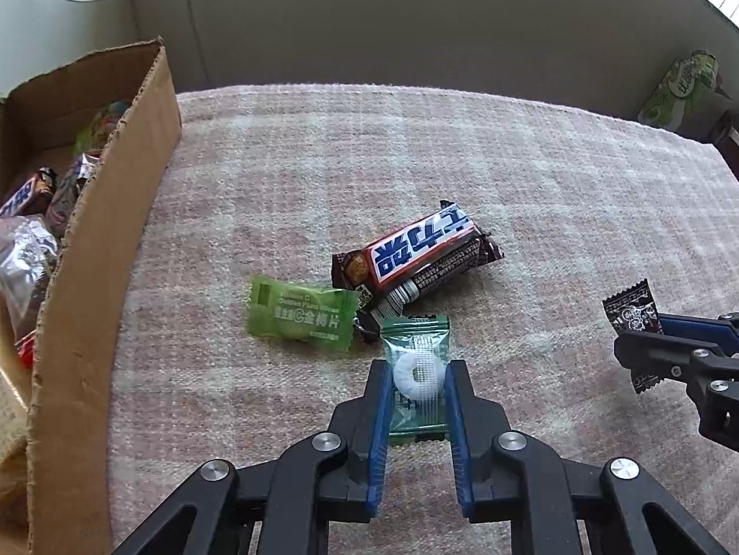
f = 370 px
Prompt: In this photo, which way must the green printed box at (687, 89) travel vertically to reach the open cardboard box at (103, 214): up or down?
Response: Down.

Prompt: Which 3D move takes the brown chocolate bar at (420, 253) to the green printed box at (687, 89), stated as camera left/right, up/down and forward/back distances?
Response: Right by 62.7 cm, up by 43.0 cm and forward by 45.0 cm.

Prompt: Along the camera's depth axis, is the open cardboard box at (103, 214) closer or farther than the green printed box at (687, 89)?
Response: Closer.

